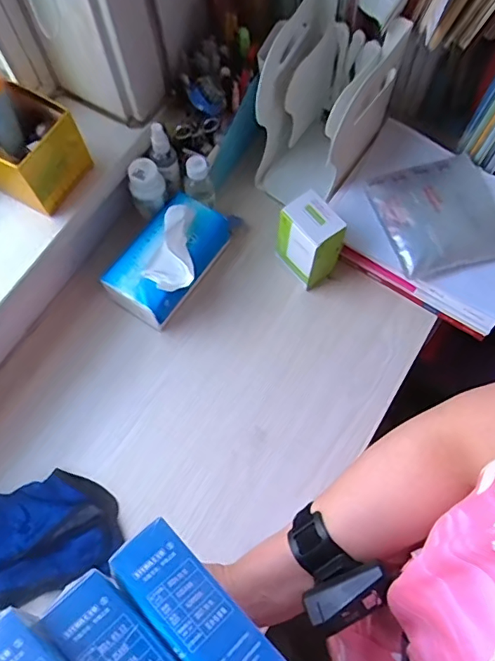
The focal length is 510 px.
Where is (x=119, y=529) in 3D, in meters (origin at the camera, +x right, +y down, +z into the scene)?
(-0.163, 0.257, 0.631)

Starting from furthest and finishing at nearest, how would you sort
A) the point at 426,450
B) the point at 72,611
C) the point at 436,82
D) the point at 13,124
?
the point at 436,82 → the point at 13,124 → the point at 426,450 → the point at 72,611

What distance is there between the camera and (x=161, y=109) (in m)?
0.770

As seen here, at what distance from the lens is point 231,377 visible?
0.728 meters

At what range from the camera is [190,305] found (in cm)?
76.4

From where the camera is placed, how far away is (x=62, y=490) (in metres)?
0.645

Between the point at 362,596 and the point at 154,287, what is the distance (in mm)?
480

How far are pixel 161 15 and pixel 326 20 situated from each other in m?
0.232

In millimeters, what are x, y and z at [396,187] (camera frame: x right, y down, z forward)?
(226, -212, 783)

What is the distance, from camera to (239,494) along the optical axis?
0.663 m

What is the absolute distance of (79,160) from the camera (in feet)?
2.328

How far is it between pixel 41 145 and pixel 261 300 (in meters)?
0.342

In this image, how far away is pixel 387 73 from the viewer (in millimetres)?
769

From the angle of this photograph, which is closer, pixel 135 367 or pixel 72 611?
pixel 72 611

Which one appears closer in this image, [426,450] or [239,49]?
[426,450]

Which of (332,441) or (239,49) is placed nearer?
(332,441)

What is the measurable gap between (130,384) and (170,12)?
0.489 meters

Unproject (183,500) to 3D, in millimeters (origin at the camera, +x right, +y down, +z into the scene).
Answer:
(-85, 228, 656)

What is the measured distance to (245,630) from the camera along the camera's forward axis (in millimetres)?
261

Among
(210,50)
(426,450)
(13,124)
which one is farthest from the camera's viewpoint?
(210,50)

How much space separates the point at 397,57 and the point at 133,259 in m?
0.470

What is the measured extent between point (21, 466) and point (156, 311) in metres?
0.283

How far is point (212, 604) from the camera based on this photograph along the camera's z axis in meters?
0.266
